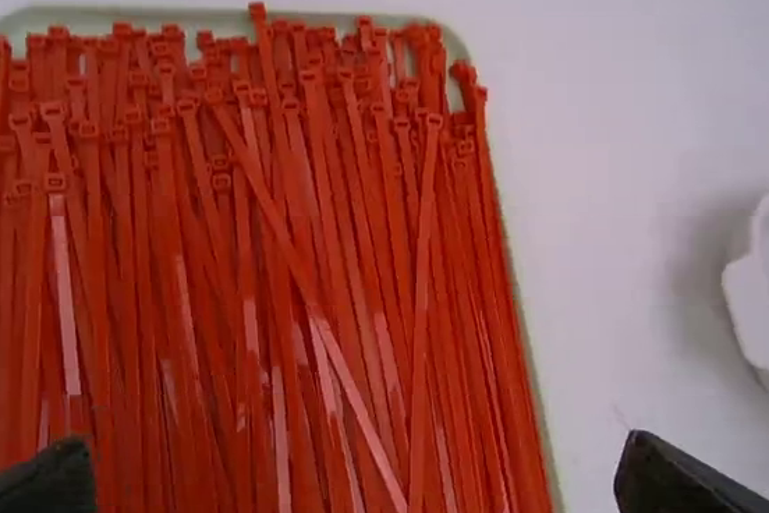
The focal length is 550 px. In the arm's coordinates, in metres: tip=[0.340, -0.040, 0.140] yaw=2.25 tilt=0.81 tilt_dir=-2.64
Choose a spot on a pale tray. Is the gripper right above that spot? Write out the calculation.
Pale tray: pixel (2, 28)
Where the gripper would land: (293, 458)
Gap right in the picture ≈ -0.156 m
Gap up in the picture ≈ 0.205 m
Picture right, in the arm's axes = (cos(yaw), sin(yaw)) = (cos(2.25), sin(2.25)) = (-0.628, 0.778)
Picture up, in the arm's axes = (-sin(yaw), cos(yaw)) = (-0.778, -0.628)
Move = gap right × picture right + gap up × picture up = -0.156 × (-0.628, 0.778) + 0.205 × (-0.778, -0.628) = (-0.062, -0.250) m
New position = tip + move = (0.340, -0.040) + (-0.062, -0.250) = (0.278, -0.290) m
Length of the move = √((-0.062)² + (-0.250)²) = 0.258 m
Lined up (within 0.02 m)? 0.258 ≥ 0.02, so no
